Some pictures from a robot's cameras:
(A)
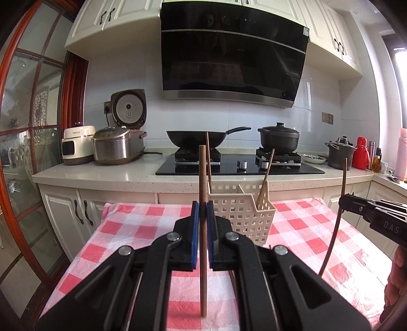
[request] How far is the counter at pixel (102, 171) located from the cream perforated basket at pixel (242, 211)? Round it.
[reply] 64 cm
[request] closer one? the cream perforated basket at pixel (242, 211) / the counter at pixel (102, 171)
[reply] the cream perforated basket
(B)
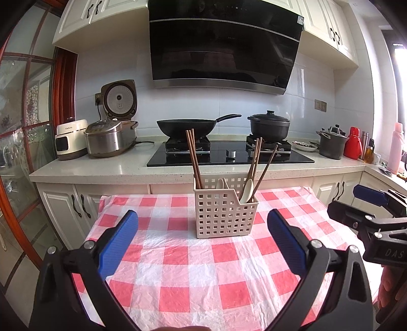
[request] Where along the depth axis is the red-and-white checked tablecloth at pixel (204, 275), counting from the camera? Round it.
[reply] 27 cm
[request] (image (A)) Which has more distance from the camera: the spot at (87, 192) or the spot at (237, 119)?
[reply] the spot at (237, 119)
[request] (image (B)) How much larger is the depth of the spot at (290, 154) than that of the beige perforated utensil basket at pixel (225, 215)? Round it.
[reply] 43 cm
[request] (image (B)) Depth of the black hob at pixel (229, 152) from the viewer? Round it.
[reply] 65 cm
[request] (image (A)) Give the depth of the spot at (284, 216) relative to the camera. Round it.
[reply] 46 cm
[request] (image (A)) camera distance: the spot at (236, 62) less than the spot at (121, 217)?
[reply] no
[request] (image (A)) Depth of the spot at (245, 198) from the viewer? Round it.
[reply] 29 cm
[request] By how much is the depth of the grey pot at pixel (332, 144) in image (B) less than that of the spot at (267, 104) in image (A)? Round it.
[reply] 25 cm
